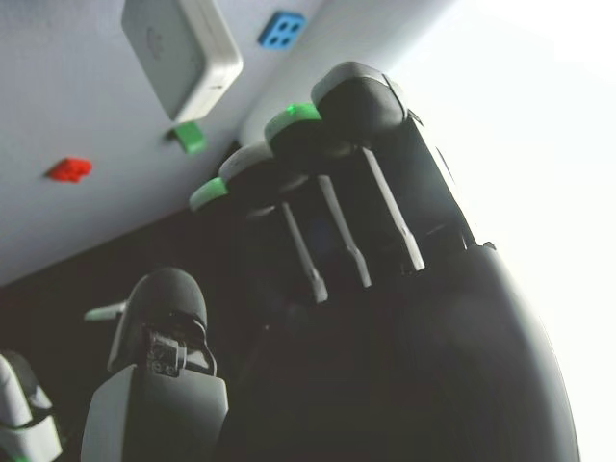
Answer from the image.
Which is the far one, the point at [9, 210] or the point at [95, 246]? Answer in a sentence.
Out of the point at [9, 210] and the point at [95, 246], the one further from the camera is the point at [95, 246].

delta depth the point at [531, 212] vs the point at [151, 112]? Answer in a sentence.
How much farther the point at [531, 212] is than the point at [151, 112] from the camera: 119 millimetres.

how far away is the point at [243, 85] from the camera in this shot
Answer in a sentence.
The z-distance from the camera to the point at [243, 85] is 420 millimetres.

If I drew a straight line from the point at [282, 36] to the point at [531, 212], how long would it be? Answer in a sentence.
The actual distance between the point at [282, 36] and the point at [531, 212] is close to 427 millimetres.

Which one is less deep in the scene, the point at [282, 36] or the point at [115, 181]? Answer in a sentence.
From the camera's viewpoint, the closer of the point at [282, 36] and the point at [115, 181] is the point at [282, 36].

